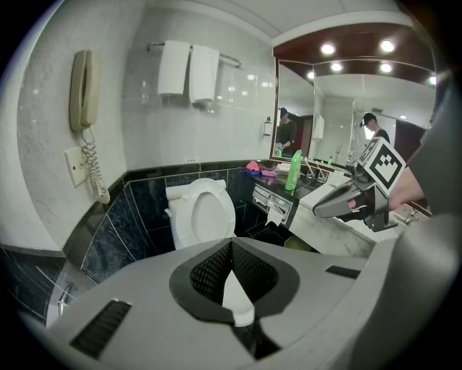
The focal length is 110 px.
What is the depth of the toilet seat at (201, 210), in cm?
60.7
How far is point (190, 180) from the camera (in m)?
0.734
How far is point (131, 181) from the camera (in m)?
0.527
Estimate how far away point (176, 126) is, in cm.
56.4
